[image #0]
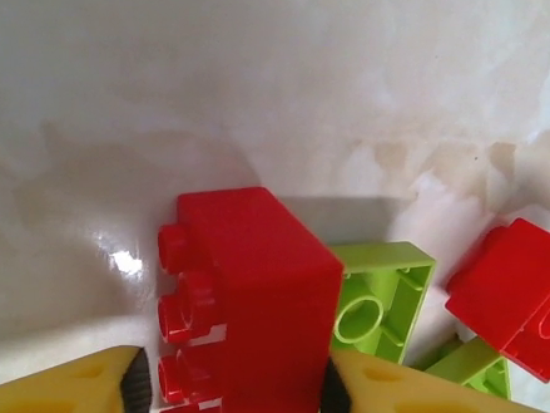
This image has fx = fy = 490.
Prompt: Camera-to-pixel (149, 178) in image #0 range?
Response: approx. 9.2 cm

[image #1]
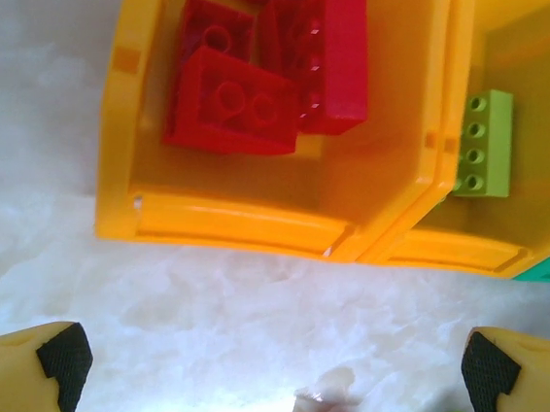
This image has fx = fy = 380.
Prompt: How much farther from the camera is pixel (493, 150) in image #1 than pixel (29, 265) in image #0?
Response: 14.0 cm

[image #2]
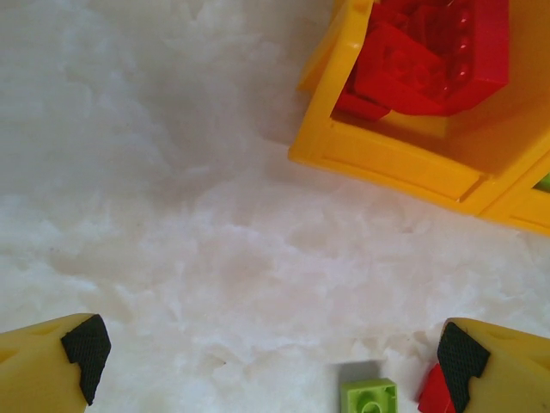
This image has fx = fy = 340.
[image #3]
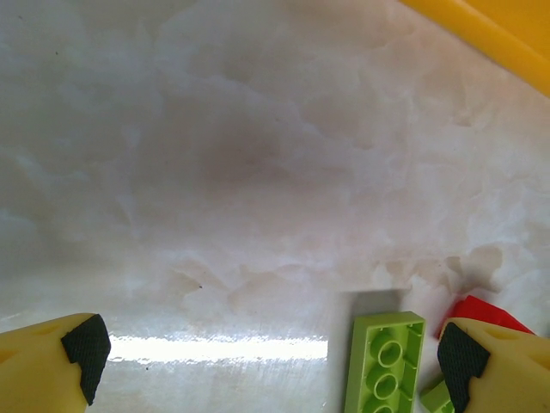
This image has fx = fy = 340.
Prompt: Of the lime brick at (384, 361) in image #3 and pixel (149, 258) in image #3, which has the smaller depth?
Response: pixel (149, 258) in image #3

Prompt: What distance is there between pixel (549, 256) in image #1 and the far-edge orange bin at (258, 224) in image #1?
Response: approx. 17.9 cm

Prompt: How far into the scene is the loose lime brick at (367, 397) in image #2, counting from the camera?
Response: approx. 19.8 cm

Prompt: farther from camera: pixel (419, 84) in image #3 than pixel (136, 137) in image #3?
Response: yep

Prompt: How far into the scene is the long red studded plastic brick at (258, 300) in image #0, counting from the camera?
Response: approx. 7.4 cm

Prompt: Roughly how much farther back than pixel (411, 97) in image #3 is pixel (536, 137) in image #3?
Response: approx. 2.9 cm

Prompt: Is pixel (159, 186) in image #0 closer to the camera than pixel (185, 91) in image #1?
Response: yep

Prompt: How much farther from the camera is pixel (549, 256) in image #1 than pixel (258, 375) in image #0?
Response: 14.1 cm

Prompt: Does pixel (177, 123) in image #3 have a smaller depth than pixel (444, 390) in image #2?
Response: yep

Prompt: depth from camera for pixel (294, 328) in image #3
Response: approx. 14.6 cm

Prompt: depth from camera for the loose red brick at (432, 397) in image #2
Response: approx. 20.3 cm

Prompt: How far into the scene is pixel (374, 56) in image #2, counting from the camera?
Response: approx. 17.5 cm

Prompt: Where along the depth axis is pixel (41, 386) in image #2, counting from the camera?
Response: approx. 7.0 cm

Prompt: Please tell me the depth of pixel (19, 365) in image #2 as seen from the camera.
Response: approx. 6.4 cm

